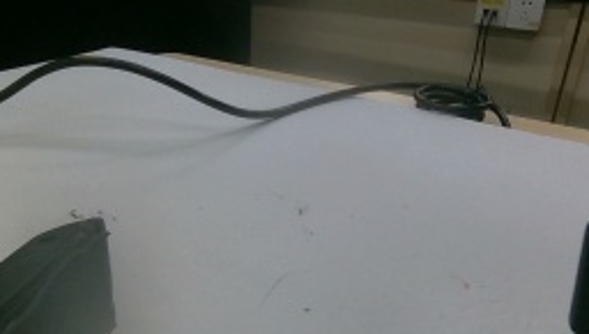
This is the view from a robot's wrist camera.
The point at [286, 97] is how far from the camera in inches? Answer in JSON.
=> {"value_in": 19.5}
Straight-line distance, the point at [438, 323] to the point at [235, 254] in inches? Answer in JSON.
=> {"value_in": 4.1}
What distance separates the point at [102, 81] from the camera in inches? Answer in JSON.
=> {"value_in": 21.6}
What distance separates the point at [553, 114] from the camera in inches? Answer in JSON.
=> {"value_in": 55.7}
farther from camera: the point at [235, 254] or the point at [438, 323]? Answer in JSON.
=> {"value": "point at [235, 254]"}
